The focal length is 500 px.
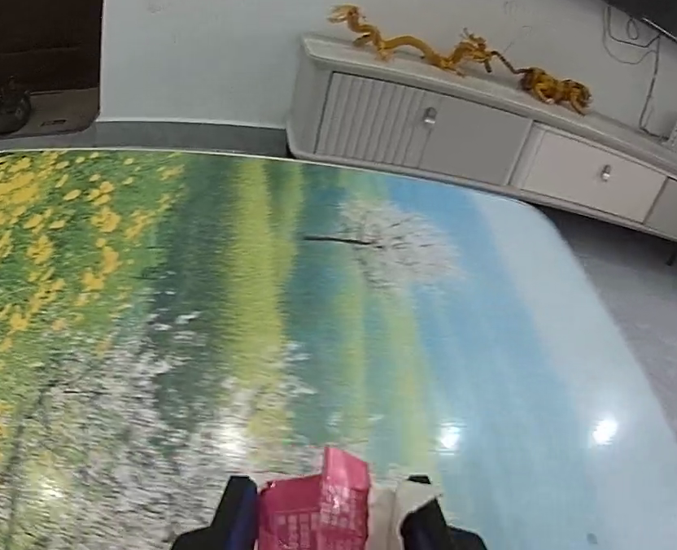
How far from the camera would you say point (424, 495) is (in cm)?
10.0

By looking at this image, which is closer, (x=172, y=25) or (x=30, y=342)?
(x=30, y=342)

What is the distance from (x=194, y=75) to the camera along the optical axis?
4.540ft

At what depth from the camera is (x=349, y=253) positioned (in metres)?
0.35

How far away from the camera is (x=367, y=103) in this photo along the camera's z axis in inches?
47.69

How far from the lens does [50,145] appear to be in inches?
55.99

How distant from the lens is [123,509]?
0.17m

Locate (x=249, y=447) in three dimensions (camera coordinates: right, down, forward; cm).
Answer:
(-4.1, 7.7, 21.4)

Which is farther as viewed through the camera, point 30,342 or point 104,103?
point 104,103

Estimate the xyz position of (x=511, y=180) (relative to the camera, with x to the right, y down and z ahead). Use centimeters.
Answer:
(51.2, -29.6, 142.0)

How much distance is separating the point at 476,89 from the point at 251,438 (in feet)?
4.09

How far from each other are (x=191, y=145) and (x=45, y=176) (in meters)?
1.20

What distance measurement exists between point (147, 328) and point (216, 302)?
45 mm

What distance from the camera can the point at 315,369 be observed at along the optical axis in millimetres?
261

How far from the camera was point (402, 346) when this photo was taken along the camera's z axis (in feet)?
0.95

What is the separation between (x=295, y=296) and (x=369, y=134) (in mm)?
1041

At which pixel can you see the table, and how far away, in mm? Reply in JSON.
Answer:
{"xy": [10, 339], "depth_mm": 232}

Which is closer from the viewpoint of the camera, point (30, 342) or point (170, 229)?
point (30, 342)
